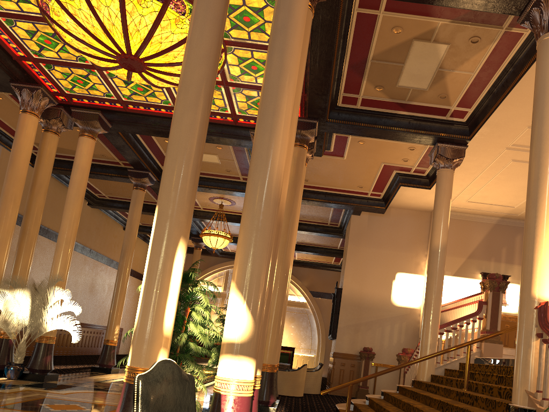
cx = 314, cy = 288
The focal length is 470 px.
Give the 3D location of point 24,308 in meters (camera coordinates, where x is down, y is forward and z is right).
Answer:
(0.38, 9.38, -5.75)

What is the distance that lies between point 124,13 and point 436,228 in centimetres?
673

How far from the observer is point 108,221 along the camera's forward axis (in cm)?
2036

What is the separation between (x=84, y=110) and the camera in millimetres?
10201

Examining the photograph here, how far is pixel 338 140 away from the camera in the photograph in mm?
10967

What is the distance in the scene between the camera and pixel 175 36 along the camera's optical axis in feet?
23.7

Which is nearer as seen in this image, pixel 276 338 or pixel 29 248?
pixel 276 338

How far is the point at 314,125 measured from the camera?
31.0 ft

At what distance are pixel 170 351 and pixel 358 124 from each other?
652 cm

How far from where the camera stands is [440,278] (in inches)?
377

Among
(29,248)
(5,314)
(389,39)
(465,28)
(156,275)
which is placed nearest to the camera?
(156,275)

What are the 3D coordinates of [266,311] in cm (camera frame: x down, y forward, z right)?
(25, 517, -49)

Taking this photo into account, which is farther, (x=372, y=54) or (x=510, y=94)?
(x=510, y=94)

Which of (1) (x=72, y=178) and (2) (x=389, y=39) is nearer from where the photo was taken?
(2) (x=389, y=39)

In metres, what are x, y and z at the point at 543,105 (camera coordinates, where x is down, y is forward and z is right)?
(-2.18, 5.55, 2.74)

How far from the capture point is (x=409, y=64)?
7.86 metres

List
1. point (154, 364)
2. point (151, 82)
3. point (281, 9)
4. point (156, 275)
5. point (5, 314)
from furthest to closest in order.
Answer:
point (5, 314) → point (151, 82) → point (281, 9) → point (156, 275) → point (154, 364)

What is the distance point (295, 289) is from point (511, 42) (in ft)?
65.7

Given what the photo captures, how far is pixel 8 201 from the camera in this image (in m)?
9.23

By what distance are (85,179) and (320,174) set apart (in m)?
6.01

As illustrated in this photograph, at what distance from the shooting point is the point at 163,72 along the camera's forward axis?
7978 mm

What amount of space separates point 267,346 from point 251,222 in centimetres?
492

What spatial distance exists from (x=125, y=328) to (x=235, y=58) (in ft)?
61.7
